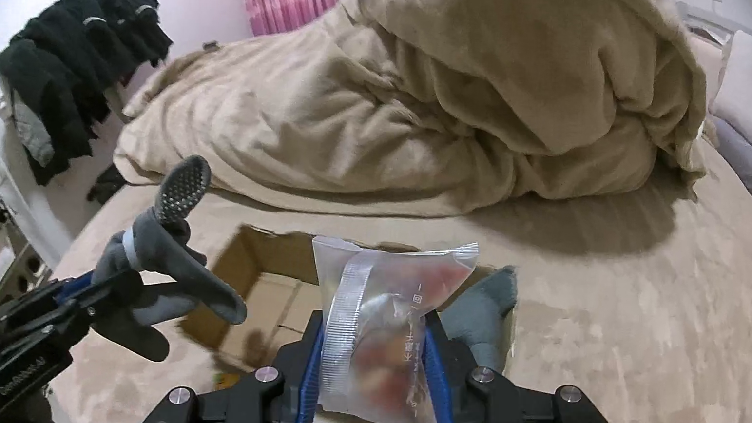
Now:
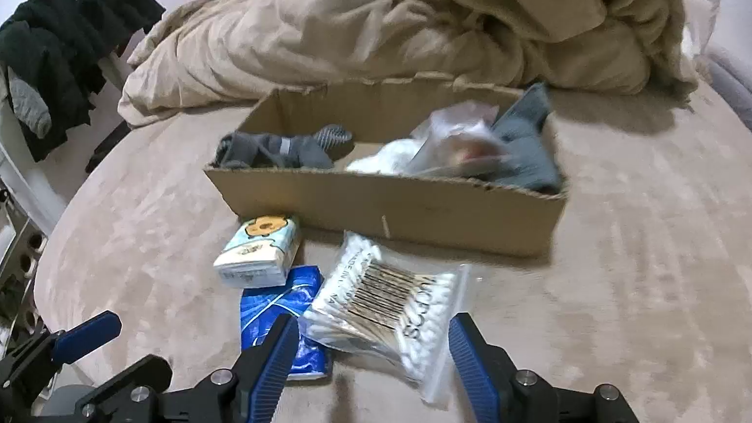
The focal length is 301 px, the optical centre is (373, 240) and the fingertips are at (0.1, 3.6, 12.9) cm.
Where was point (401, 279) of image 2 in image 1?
out of view
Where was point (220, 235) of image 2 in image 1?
[194, 370]
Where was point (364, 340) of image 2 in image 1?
out of view
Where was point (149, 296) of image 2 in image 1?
[139, 407]
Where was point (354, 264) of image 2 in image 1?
out of view
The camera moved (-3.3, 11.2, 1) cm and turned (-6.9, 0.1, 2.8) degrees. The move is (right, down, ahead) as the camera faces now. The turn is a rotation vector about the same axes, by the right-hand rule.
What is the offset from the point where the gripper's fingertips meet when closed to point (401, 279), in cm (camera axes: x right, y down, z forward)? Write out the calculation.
In image 1: out of view, so can't triangulate
Estimated depth ≈ 16.4 cm
Right of the camera = (x - centre x) · depth / focal length = (401 - 373) · 16.4 / 301 = 1.5 cm
Down from the camera = (y - centre y) · depth / focal length = (279 - 240) · 16.4 / 301 = 2.1 cm
Offset = (right, down, depth) - fingertips = (1.5, 2.1, 16.4) - (0.1, 3.6, 12.9) = (1.4, -1.5, 3.5) cm
Between the fingers? no
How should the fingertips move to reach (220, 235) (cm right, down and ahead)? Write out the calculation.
In image 1: (194, 370)
Lens distortion: too large to triangulate
Estimated depth ≈ 24.9 cm
Right of the camera ≈ -13.9 cm
Down from the camera ≈ -0.4 cm
Offset = (right, down, depth) - fingertips = (-13.9, -0.4, 24.9) - (0.1, 3.6, 12.9) = (-14.0, -4.0, 12.0) cm
Between the fingers? no
